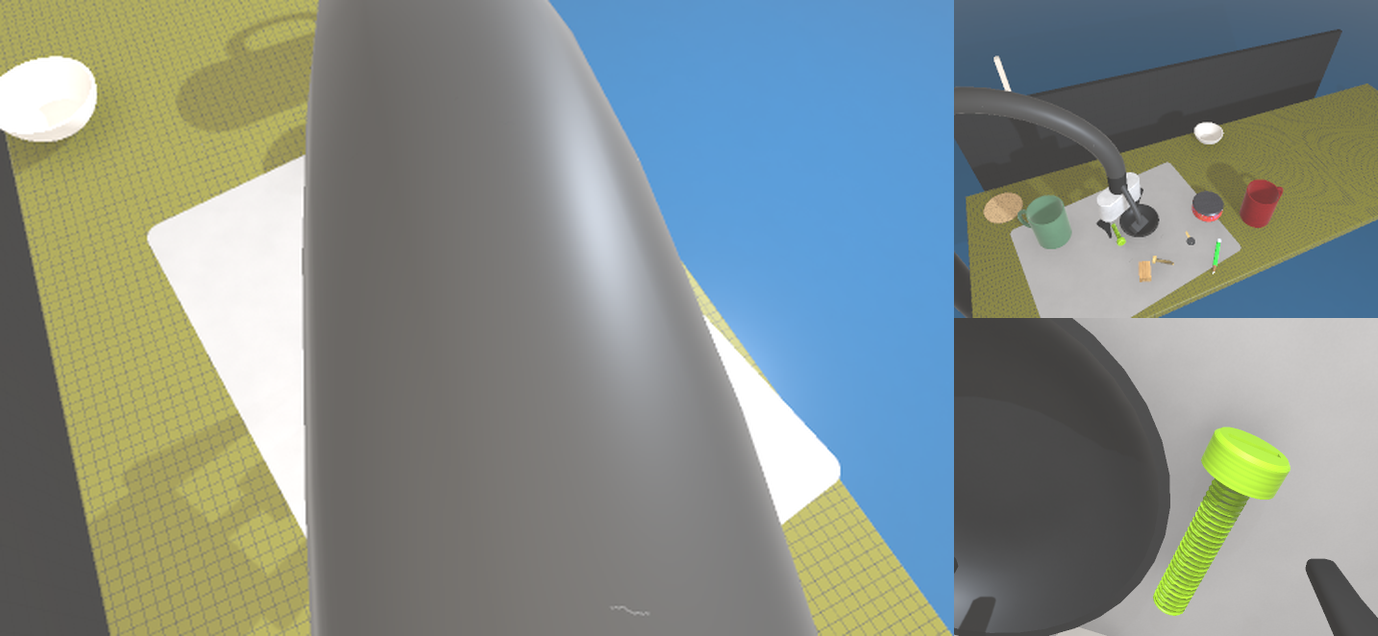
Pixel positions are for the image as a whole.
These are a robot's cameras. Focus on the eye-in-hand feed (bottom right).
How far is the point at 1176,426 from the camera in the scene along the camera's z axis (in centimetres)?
11.0

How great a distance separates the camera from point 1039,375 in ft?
0.329

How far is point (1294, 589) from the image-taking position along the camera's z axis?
0.445ft

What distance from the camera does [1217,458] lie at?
9.5 centimetres

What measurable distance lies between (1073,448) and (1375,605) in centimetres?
12.3

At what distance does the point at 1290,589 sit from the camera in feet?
0.446

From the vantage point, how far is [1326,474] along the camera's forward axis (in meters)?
0.115

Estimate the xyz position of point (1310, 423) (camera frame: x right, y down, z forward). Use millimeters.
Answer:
(43, -16, 108)

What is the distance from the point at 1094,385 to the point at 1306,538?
0.085m

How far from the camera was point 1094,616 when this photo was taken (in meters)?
0.113

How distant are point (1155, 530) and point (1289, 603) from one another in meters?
0.072

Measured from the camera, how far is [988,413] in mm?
107

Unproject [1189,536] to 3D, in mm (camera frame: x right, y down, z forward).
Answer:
(7, 18, 112)

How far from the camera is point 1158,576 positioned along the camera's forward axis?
135mm

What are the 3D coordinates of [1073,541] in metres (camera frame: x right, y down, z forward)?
(-0.030, 0.021, 0.122)
